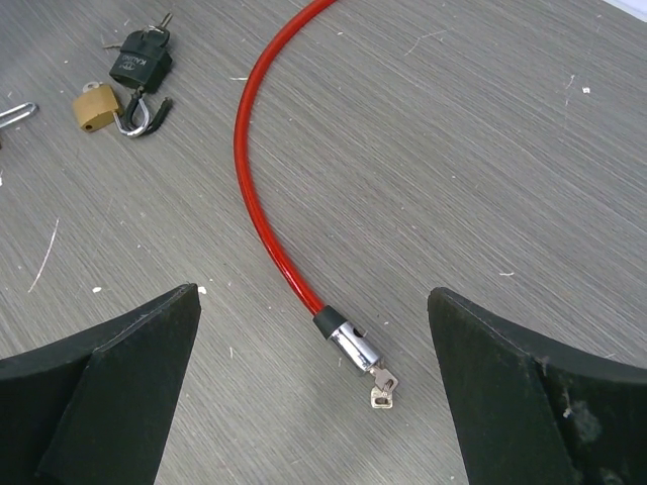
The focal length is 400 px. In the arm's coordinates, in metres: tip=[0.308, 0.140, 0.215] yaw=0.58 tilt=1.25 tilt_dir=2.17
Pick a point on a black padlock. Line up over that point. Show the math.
Black padlock: at (143, 66)
Spot straight below the gripper: (336, 354)
Offset right in the image ≈ -0.205 m
Offset up in the image ≈ 0.306 m
Image right, in the arm's axes = (cos(yaw), sin(yaw)) = (cos(0.58), sin(0.58)) = (0.836, 0.548)
Image up, in the arm's axes = (-sin(yaw), cos(yaw)) = (-0.548, 0.836)
Move = offset right × image right + offset up × image up = -0.205 × (0.836, 0.548) + 0.306 × (-0.548, 0.836) = (-0.339, 0.143) m
Goal = tip + move = (0.308, 0.140) + (-0.339, 0.143) = (-0.031, 0.283) m
Length of the move = √((-0.339)² + 0.143²) = 0.368 m
Lined up already (within 0.02 m)? 0.368 ≥ 0.02, so no
